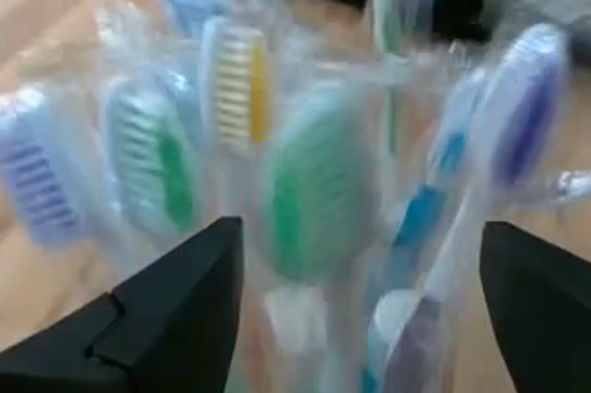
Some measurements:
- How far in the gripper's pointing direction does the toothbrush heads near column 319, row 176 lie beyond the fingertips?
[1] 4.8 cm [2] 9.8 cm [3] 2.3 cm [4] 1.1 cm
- 3
